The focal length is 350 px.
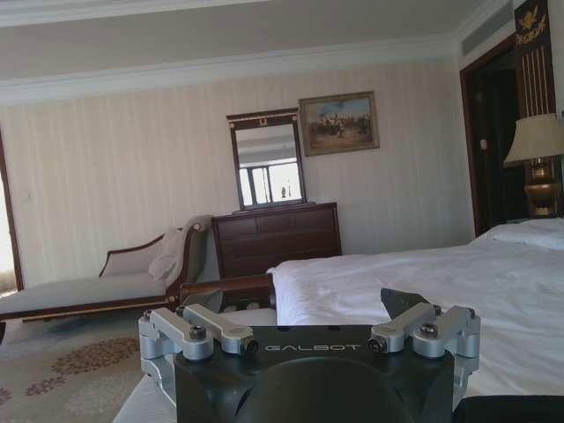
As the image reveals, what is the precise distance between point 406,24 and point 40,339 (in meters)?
4.389

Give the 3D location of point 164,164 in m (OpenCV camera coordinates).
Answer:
(-1.244, -0.530, 3.622)

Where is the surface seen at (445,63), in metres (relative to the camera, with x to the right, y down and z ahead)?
(1.739, -1.629, 3.724)

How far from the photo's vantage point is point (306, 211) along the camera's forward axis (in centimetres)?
321.8

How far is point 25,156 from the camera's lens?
355.6cm

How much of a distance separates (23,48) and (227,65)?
5.770ft

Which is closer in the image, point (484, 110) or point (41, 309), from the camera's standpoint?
point (41, 309)

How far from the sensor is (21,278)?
358.6 cm

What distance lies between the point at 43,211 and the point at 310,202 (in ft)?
9.075

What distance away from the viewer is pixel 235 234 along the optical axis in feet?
10.458

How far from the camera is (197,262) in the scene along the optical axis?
125.85 inches

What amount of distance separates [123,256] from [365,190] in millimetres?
2592

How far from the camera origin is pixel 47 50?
2962 millimetres

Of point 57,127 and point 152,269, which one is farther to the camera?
point 57,127

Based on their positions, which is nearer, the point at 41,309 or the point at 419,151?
the point at 41,309

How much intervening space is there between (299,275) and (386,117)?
278.6cm

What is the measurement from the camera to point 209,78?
3.616 meters

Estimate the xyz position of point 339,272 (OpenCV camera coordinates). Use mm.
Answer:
(221, 227, 1376)

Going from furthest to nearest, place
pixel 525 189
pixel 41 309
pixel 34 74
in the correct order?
pixel 34 74 → pixel 41 309 → pixel 525 189

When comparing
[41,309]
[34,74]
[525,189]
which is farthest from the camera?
[34,74]

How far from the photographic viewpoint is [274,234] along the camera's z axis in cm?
319.9

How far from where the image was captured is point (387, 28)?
338.0cm

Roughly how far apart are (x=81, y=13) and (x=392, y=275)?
9.422ft
